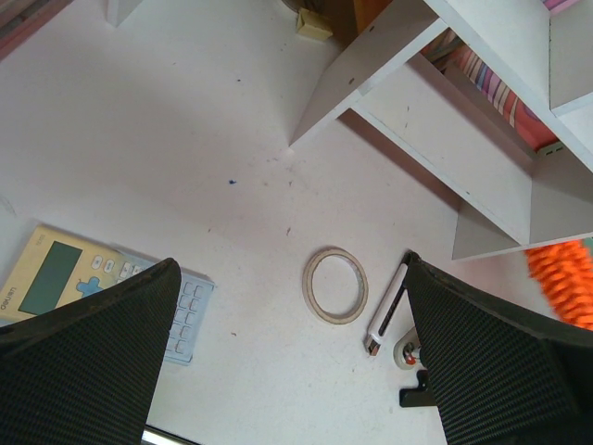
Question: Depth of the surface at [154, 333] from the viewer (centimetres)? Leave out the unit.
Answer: 12.4

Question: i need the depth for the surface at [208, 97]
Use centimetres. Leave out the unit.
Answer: 43.2

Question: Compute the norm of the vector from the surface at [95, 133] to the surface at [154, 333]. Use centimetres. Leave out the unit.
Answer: 30.5

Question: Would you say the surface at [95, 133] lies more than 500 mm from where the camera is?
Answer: No.

